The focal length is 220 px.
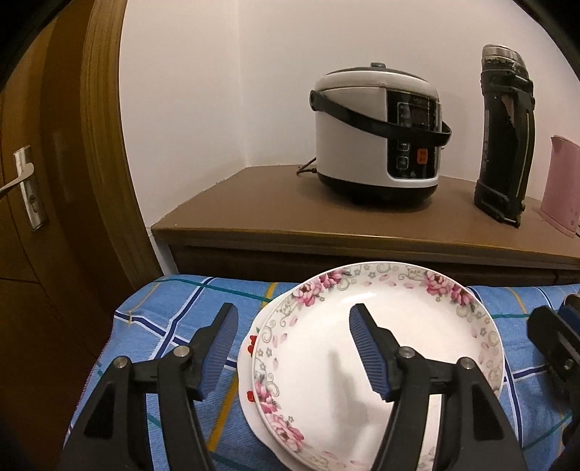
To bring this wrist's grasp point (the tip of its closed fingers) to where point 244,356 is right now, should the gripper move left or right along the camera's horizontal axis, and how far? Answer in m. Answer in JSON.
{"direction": "left", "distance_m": 0.032}

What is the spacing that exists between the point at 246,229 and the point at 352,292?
0.14 meters

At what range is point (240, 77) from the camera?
479mm

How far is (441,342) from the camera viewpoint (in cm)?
13.7

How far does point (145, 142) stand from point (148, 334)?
0.872 feet

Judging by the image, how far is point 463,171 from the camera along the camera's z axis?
48.4 cm

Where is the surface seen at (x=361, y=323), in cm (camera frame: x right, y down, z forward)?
(3.4, 3.6, 10.0)

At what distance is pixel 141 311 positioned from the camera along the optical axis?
200 millimetres

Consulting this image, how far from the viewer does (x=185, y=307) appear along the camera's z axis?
209 mm

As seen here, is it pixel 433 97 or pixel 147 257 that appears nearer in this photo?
pixel 433 97

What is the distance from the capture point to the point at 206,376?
0.223 ft

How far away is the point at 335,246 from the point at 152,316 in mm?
216

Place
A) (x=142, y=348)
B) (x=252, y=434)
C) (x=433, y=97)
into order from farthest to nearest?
(x=433, y=97) → (x=142, y=348) → (x=252, y=434)

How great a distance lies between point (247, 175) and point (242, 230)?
0.31 meters

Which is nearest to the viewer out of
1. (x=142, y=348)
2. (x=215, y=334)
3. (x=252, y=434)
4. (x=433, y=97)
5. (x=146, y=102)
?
(x=215, y=334)

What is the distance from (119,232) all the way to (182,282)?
0.12m

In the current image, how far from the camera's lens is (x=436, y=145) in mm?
241

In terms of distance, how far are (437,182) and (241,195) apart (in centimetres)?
32.8

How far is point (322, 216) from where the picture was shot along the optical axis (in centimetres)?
28.1

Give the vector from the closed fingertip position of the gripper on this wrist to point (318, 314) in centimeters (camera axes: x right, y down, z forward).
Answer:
(2.2, 2.0, 4.9)

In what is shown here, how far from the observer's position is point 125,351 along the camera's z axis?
15.5 cm

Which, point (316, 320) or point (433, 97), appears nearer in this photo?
point (316, 320)

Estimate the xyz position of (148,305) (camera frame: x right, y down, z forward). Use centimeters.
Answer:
(-16.2, 6.4, 20.9)

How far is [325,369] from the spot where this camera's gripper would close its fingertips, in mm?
64

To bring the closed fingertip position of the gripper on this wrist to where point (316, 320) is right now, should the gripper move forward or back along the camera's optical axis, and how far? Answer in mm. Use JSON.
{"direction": "forward", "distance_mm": 46}

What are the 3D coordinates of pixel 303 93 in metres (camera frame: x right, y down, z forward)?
(0.031, -0.417, 0.490)
